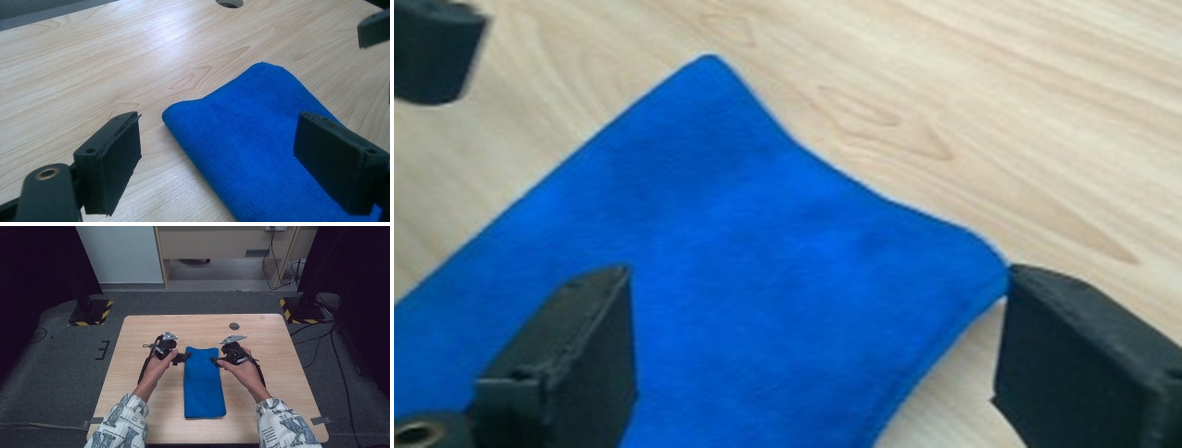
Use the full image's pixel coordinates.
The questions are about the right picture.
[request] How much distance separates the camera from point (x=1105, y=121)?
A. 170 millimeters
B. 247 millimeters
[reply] B
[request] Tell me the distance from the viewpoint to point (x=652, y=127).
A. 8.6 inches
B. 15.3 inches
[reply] A
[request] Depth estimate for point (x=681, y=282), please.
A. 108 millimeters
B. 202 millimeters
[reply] B
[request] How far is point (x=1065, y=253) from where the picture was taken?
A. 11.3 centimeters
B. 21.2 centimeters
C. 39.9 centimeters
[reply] B
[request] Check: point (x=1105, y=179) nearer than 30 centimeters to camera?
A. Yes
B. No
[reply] A
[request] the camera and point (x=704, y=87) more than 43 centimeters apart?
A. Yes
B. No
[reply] B
